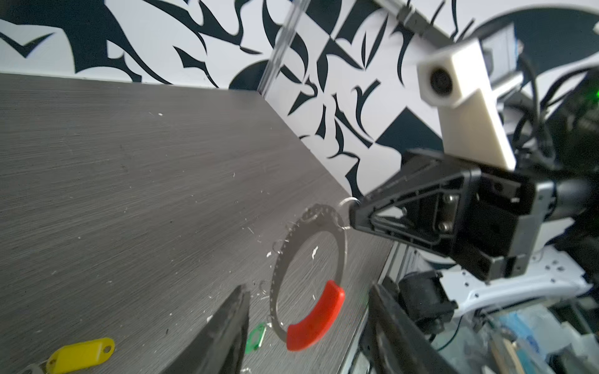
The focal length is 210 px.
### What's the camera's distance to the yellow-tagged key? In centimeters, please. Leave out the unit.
21

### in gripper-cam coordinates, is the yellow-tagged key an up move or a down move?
down

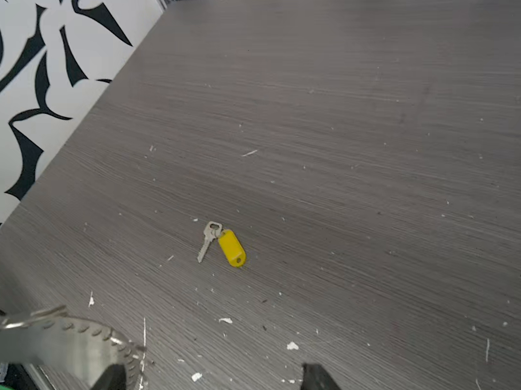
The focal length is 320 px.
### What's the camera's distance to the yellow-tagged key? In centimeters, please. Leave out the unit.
39

